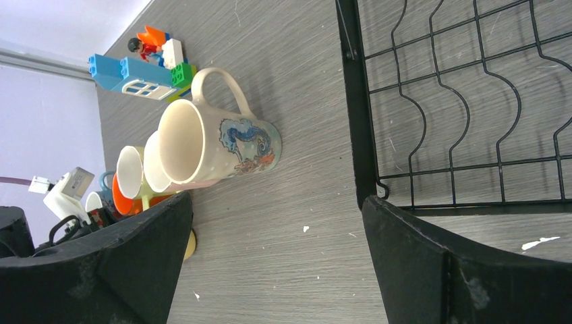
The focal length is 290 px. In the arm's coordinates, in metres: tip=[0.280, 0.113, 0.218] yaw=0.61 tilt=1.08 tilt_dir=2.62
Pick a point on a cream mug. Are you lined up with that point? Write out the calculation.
Cream mug: pixel (219, 144)
Going straight down, the gripper lands at: (399, 189)
Gap right in the picture ≈ -0.146 m
Gap up in the picture ≈ 0.048 m
Picture right, in the arm's axes = (cos(yaw), sin(yaw)) = (cos(0.61), sin(0.61)) = (0.820, 0.573)
Picture up, in the arm's axes = (-sin(yaw), cos(yaw)) = (-0.573, 0.820)
Move = gap right × picture right + gap up × picture up = -0.146 × (0.820, 0.573) + 0.048 × (-0.573, 0.820) = (-0.147, -0.044) m
Target = tip + move = (0.280, 0.113) + (-0.147, -0.044) = (0.133, 0.069) m
Length of the move = √((-0.147)² + (-0.044)²) = 0.153 m
Lined up (within 0.02 m)? 0.153 ≥ 0.02, so no
